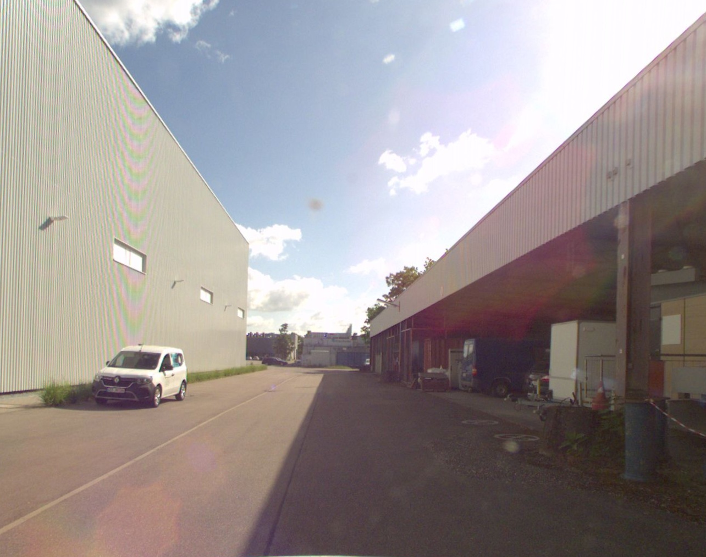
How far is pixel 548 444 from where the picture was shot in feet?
26.7

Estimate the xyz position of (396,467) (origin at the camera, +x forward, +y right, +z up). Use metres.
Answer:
(7.24, 0.58, -2.60)

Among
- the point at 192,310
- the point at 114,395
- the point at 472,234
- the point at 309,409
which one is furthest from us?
the point at 192,310

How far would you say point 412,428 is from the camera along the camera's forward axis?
1142 centimetres

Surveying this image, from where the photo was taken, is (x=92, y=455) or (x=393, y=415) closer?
(x=92, y=455)

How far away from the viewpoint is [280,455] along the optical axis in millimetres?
8054

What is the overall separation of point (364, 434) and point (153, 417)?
5.69 m

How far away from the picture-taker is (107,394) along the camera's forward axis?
14.0 meters

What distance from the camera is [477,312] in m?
39.1

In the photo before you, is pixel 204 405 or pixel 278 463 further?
pixel 204 405

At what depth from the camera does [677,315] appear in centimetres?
1060

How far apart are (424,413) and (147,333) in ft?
60.3

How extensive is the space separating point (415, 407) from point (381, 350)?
3456 centimetres

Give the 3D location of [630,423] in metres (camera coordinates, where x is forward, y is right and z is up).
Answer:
(6.74, 3.37, -1.80)

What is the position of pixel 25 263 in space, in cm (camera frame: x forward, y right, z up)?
(1641, -1056, 49)

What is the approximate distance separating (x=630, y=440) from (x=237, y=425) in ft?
26.2

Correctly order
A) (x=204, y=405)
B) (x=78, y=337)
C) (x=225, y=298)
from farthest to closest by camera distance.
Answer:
1. (x=225, y=298)
2. (x=78, y=337)
3. (x=204, y=405)

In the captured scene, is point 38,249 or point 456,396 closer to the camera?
point 38,249

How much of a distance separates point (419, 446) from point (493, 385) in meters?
12.8

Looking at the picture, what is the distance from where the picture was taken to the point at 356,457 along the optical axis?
8.00 metres

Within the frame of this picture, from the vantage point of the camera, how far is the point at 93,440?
8943 mm

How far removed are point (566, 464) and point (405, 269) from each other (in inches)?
2571

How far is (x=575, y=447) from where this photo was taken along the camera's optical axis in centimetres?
785
